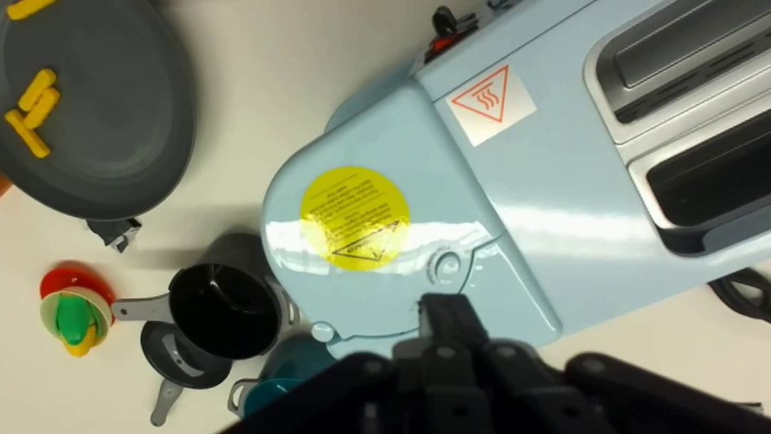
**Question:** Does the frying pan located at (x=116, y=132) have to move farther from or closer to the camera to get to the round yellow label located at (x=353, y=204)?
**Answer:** closer

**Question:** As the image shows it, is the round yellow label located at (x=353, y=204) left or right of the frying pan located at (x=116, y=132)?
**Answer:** right

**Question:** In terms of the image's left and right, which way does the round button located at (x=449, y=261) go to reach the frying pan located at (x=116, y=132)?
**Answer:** left

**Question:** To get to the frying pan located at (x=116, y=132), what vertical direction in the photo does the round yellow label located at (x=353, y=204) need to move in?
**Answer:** up

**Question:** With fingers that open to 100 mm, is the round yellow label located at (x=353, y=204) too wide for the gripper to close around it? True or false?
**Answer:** false

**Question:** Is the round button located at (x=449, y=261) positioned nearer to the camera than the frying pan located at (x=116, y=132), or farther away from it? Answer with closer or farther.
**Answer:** closer

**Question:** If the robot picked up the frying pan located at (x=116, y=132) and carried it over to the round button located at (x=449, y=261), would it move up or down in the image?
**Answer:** down

